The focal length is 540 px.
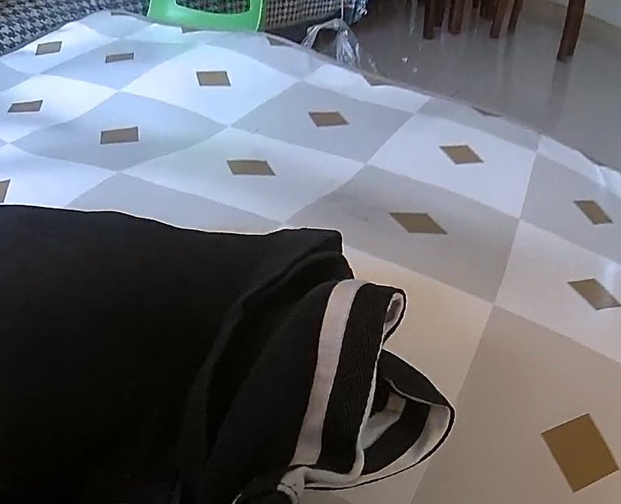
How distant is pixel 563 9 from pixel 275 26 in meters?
2.899

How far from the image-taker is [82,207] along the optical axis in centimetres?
42.6

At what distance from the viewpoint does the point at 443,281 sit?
15.21 inches

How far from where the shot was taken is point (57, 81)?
27.46 inches

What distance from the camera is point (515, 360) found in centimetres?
33.0

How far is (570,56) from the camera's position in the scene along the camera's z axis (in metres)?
2.522

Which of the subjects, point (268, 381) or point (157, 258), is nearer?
point (268, 381)

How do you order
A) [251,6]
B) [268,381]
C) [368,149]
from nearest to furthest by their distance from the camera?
[268,381], [368,149], [251,6]

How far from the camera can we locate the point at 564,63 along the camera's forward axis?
7.870 feet

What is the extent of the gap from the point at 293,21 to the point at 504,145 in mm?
1116

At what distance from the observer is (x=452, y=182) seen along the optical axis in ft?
1.841

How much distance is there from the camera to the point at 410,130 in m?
0.661

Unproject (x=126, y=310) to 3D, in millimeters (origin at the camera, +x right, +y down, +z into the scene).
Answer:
(-62, 19, 176)

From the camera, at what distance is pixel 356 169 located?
56.4cm

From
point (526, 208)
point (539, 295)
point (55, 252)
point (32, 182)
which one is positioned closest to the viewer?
point (55, 252)

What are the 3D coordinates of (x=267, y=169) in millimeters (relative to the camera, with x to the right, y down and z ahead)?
(-40, -82, 533)

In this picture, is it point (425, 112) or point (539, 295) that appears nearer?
point (539, 295)

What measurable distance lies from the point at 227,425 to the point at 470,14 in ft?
9.787

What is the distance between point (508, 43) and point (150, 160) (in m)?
2.477

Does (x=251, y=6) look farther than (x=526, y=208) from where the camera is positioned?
Yes

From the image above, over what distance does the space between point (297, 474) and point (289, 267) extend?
0.067 m

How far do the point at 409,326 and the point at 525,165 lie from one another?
37.7 centimetres

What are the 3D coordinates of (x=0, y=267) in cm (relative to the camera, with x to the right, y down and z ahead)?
(-10.8, 0.2, 17.0)
